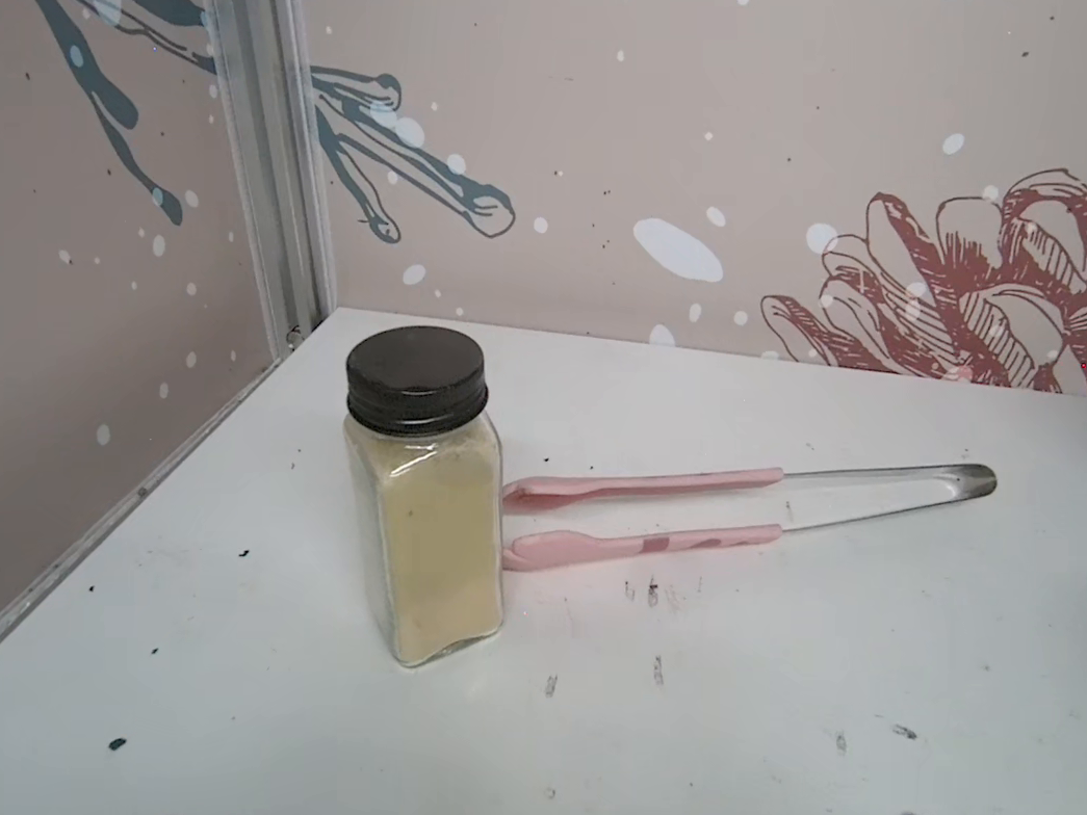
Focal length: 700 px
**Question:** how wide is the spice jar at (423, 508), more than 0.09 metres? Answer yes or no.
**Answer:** no

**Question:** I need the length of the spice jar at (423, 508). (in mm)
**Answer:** 108 millimetres

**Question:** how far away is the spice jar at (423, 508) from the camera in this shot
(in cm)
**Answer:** 21.5 centimetres

